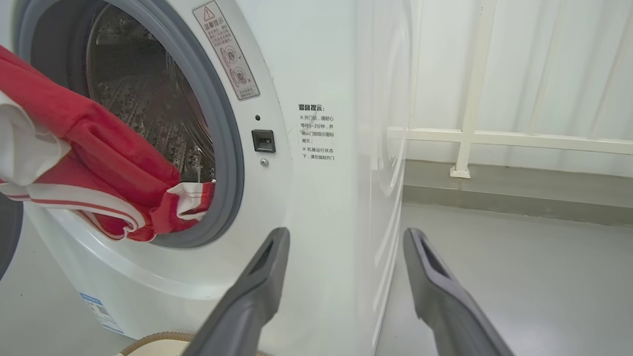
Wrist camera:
Report the depth value at the spot at pixel 226,136. Use inches. Just the number.
=> 11.1
Need depth of the white railing located at 548,138 from the camera. Use inches. Just the number.
=> 32.7
What's the range from the camera to the spot at pixel 371,336 in inches? Just the number.
=> 16.3
How far back from the lens is the spot at pixel 449,47 in inches? Just the number.
=> 33.8
Distance of the spot at pixel 305,31 from the lens in inches? Just the number.
=> 7.8
